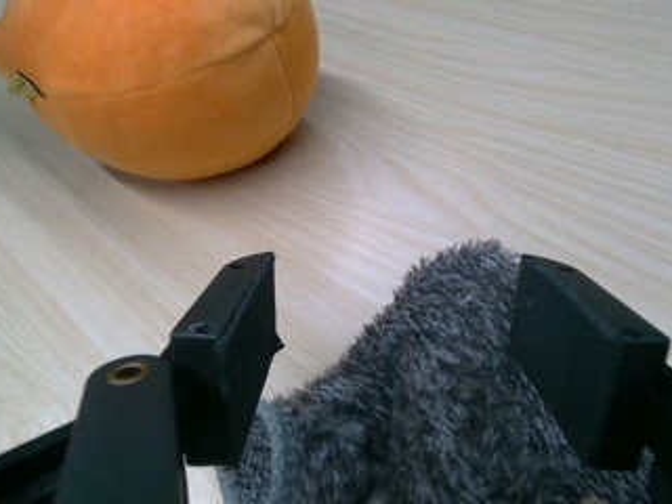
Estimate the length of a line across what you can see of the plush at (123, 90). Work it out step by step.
True span ≈ 12.6 cm
Opposite edges: (11, 90), (311, 90)
Apparent span = 311 − 11 = 300 px
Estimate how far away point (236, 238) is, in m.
0.21
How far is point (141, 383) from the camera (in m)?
0.06
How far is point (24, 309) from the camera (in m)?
0.20
